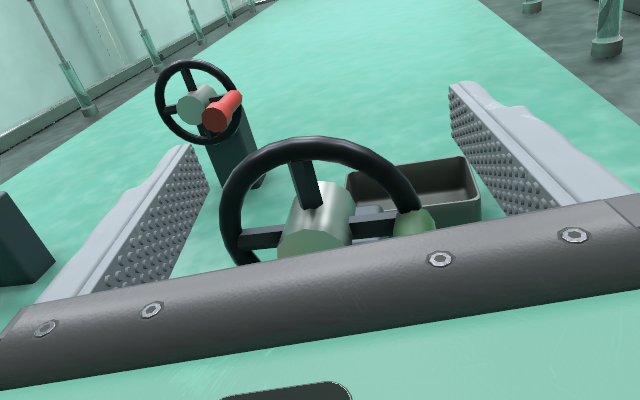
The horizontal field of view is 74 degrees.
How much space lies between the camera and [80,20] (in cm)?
382.1

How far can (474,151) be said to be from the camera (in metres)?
0.150

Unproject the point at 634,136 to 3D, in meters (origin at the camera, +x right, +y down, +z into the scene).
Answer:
(0.355, -0.072, 0.477)

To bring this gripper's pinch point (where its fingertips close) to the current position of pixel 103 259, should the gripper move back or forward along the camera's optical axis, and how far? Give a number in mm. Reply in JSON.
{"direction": "back", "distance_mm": 68}

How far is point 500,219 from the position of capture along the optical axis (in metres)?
0.074

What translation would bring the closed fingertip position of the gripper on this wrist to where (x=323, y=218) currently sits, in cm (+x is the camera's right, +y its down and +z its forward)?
(0.1, 3.5, 1.6)

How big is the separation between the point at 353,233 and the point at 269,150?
0.058 m

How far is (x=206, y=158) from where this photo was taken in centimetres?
73.3

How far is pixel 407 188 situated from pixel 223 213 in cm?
9.2

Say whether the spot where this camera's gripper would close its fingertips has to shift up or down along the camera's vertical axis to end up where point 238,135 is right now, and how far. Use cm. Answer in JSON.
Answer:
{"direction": "up", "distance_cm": 5.8}

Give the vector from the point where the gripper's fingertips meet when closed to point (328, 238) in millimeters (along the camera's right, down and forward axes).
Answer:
(3, 44, 9)

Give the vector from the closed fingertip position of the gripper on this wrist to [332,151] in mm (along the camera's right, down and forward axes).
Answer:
(5, 4, 4)

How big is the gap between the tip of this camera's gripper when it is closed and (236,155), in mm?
397

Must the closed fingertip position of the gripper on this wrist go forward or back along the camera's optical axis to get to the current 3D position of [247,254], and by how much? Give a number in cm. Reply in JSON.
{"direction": "forward", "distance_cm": 4.7}

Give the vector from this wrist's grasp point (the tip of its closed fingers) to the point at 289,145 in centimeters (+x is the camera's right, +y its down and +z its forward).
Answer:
(-1.4, 0.1, 0.6)

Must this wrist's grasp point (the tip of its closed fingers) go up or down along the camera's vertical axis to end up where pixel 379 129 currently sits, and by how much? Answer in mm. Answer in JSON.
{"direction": "up", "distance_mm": 85}

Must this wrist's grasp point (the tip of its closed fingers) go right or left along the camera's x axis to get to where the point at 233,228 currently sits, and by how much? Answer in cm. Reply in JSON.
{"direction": "left", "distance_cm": 4.6}

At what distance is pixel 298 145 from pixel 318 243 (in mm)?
46

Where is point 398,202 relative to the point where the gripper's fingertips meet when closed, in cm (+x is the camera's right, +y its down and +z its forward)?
(3.6, 2.7, 1.4)

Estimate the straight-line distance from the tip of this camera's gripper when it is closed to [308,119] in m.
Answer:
0.608
